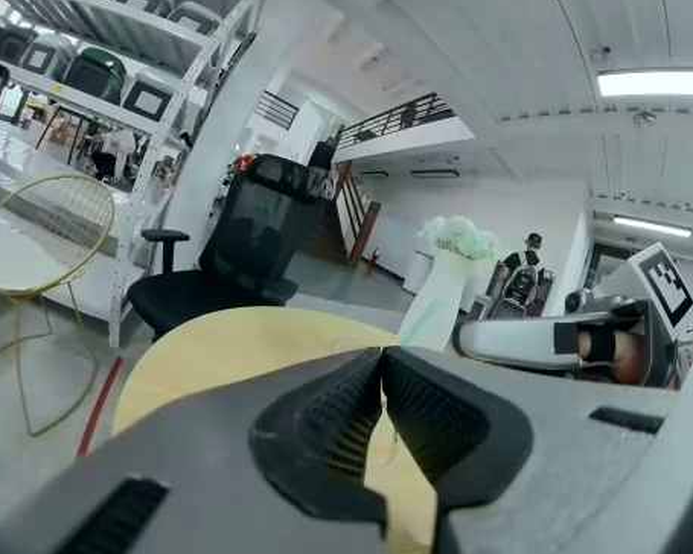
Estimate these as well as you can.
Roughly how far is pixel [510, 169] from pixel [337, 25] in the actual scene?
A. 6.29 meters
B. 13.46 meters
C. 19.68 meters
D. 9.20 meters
A.

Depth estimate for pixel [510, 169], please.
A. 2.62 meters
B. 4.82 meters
A.

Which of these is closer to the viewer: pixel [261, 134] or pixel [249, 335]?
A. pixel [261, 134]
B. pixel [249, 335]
B.

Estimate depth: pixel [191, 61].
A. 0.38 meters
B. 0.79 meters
B.

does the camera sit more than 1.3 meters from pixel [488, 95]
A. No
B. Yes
B.

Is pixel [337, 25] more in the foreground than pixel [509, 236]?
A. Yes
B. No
B.

